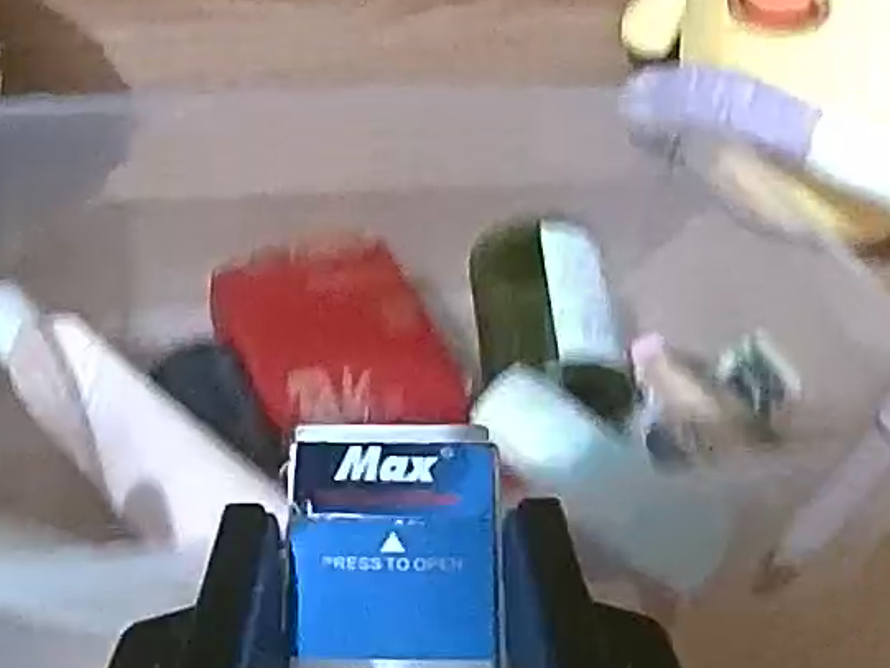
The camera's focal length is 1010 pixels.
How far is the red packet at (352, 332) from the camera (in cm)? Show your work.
Actual size ≈ 6.2 cm
Edges: (217, 340), (439, 328)
Size in the image = √((439 − 217)² + (340 − 328)²) = 222 px
Depth = focal length × actual size ÷ size in the image = 1010 × 6.2 ÷ 222 = 28.2 cm
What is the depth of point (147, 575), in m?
0.158
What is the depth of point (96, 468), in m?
0.248
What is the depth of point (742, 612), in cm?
25.3
